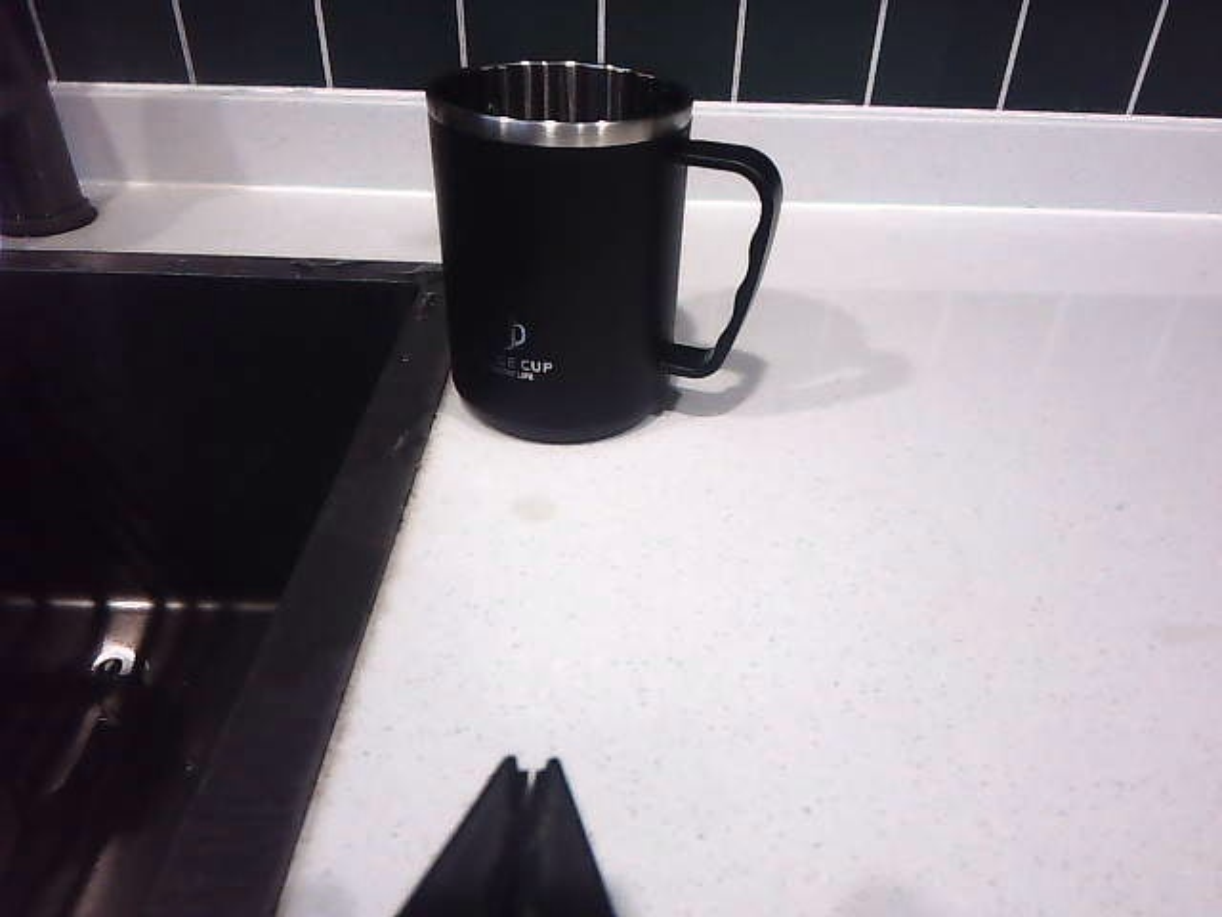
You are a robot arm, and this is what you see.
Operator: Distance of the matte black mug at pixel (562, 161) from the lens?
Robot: 247 mm
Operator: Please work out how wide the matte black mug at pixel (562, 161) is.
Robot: 106 mm
